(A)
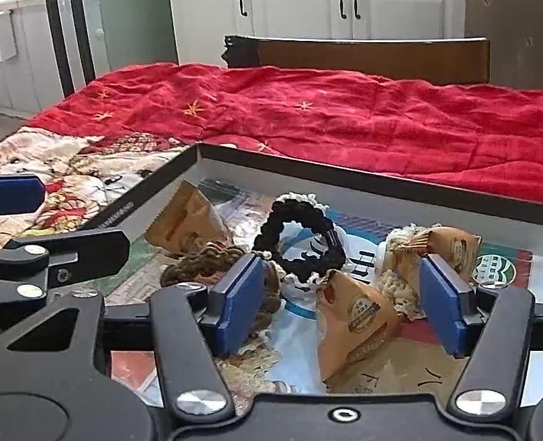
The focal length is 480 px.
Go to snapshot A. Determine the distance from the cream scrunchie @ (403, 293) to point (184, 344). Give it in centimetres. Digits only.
20
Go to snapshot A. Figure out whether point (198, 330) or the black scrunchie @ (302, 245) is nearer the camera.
point (198, 330)
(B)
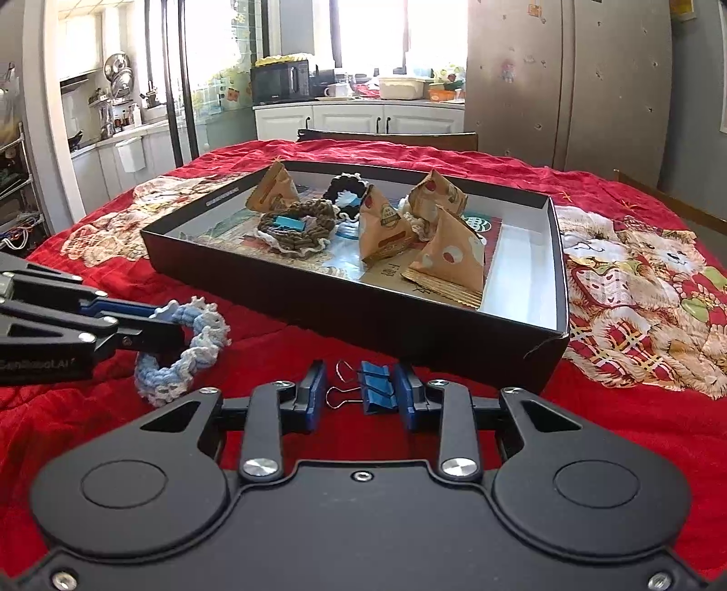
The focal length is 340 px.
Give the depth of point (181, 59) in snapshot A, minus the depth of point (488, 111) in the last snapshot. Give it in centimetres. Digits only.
103
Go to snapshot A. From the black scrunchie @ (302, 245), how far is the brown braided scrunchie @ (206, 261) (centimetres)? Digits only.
7
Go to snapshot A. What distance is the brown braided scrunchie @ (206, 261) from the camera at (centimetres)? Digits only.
28
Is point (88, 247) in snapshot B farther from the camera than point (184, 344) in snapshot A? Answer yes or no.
Yes
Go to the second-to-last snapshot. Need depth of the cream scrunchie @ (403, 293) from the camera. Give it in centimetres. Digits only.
25
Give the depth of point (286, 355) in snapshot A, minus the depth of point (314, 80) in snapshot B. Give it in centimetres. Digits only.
-153
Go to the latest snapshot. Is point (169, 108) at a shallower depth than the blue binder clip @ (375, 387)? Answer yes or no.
No
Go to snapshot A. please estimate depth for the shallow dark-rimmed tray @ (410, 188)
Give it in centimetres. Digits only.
31
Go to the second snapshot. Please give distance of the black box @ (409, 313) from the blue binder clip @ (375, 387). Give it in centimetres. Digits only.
4
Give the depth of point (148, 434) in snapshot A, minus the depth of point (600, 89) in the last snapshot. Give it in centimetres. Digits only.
-86
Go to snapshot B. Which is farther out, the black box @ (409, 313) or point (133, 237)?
point (133, 237)
